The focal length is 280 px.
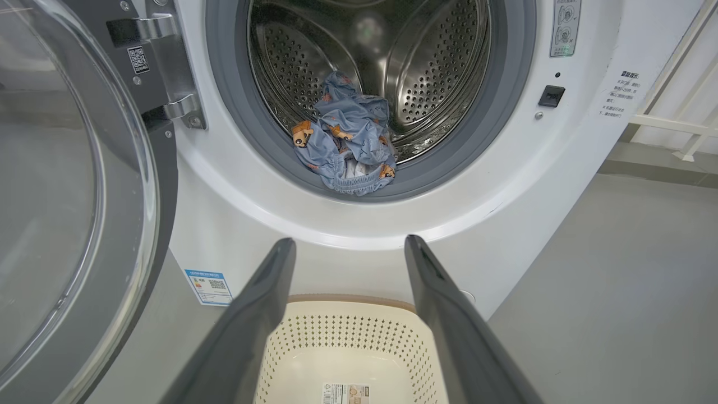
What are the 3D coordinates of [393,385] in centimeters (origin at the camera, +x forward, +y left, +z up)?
(44.4, -6.1, -30.8)

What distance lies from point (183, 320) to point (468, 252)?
522mm

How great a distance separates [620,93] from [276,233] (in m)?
0.416

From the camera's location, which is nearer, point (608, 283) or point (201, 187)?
point (201, 187)

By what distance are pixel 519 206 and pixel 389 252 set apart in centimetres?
18.2

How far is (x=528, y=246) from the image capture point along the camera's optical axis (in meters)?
0.388

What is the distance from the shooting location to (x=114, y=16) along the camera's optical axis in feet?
0.597

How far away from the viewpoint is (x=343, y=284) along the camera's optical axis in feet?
1.493

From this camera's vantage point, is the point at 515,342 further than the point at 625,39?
Yes

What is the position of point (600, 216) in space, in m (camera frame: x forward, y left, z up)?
(0.827, -0.760, -0.062)

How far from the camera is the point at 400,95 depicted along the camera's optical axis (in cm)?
55.6

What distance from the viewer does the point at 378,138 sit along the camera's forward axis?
0.367 meters

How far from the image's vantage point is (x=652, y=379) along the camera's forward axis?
1.497 feet

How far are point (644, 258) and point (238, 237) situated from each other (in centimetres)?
99.4

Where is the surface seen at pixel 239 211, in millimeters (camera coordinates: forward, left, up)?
(356, 150, -20)

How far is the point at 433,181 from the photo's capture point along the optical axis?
1.125ft

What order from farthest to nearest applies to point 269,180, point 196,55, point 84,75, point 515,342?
point 515,342 > point 269,180 > point 196,55 > point 84,75

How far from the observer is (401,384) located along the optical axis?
1.456ft

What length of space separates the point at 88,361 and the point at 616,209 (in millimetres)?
1231

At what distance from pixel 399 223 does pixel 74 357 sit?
33.3 centimetres

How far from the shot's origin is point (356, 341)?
18.90 inches

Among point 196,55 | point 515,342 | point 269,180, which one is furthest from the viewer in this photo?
point 515,342

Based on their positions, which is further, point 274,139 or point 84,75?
point 274,139
